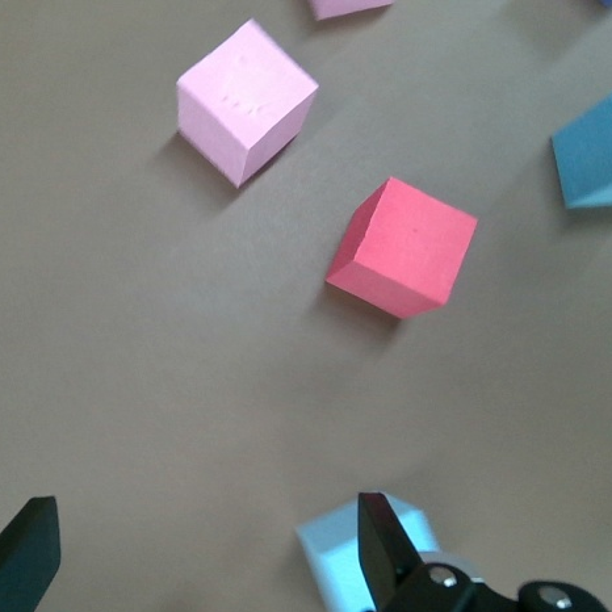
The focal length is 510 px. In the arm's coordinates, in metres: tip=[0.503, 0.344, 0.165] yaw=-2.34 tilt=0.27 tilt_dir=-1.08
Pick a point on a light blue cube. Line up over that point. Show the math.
Light blue cube: at (339, 568)
Where the gripper would land: (202, 444)
Offset right in the image ≈ 0.072 m
Offset up in the image ≈ -0.060 m
Image right, in the arm's axes = (cos(yaw), sin(yaw)) = (cos(-2.34), sin(-2.34)) = (-0.696, -0.718)
Image up, in the arm's axes = (-sin(yaw), cos(yaw)) = (0.718, -0.696)
Move = offset right * image right + offset up * image up = 0.072 * (-0.696, -0.718) + (-0.060) * (0.718, -0.696) = (-0.093, -0.010) m
New position = tip + move = (0.503, 0.344) + (-0.093, -0.010) = (0.410, 0.334) m
Distance to move = sqrt((-0.093)^2 + (-0.010)^2) = 0.094 m
Lined up before moving (within 0.02 m)? 0.094 >= 0.02, so no
